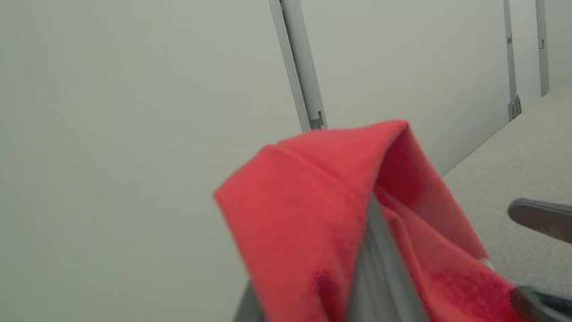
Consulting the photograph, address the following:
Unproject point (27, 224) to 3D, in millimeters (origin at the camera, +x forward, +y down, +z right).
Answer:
(511, 85, -348)

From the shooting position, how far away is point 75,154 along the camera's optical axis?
0.53 meters

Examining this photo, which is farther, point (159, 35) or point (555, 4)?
point (555, 4)

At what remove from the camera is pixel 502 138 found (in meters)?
0.69

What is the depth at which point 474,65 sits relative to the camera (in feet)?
3.80

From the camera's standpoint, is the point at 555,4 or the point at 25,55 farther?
the point at 555,4

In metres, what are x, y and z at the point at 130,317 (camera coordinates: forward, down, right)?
(0.609, 0.252, -0.248)

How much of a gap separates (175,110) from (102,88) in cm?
11.0

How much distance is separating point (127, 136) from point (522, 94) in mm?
1496

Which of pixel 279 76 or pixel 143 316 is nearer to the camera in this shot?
pixel 143 316

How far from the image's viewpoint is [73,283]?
555 millimetres

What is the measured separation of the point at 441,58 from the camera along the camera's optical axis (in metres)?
1.02

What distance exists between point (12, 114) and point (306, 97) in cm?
49.6

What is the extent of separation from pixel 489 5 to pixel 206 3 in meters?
1.16

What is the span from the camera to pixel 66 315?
55.6 cm

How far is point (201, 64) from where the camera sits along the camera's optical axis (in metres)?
0.60

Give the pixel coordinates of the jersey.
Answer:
(311,227)

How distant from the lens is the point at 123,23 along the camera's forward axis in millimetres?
529
